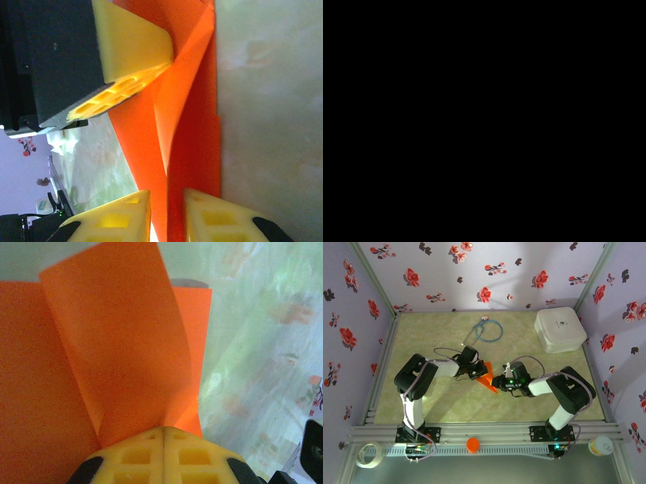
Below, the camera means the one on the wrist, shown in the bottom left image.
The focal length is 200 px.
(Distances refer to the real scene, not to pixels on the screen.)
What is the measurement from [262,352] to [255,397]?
0.142 ft

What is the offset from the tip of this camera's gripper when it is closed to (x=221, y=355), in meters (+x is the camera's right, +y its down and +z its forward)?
(0.033, -0.034, 0.018)

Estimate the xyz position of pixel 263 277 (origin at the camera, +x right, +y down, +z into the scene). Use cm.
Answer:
(6.3, -5.3, 12.2)

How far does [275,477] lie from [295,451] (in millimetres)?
488

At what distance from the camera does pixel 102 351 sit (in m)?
0.060

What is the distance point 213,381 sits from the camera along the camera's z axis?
0.378 feet

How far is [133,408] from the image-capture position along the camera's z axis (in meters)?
0.075

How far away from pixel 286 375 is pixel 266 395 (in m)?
0.057

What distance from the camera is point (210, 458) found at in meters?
0.064

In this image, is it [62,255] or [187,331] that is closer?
[62,255]

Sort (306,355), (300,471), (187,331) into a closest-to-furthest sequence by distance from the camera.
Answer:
(187,331), (306,355), (300,471)

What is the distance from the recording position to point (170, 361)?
8.2 centimetres

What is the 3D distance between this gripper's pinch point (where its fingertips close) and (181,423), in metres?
0.011

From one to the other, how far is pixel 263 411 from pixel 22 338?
21.7cm

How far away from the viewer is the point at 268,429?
0.243 m

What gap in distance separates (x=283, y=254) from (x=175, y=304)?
0.361 ft

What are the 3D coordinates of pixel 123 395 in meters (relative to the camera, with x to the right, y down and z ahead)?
(-0.014, 0.012, 0.070)

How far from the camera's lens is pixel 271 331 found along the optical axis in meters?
0.157

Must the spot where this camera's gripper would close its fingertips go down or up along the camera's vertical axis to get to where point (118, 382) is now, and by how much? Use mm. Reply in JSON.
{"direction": "up", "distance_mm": 23}

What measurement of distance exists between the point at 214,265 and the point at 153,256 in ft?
0.122

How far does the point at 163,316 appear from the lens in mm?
72

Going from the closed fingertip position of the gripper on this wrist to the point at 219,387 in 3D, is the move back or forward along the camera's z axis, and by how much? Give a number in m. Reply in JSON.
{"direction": "forward", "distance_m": 0.027}

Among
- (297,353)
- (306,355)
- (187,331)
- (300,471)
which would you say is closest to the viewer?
(187,331)

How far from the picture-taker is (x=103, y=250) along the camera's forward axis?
5.2cm

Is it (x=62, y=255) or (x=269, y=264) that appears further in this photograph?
(x=269, y=264)

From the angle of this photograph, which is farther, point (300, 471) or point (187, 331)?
point (300, 471)

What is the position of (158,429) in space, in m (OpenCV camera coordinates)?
(-0.001, 0.029, 0.085)
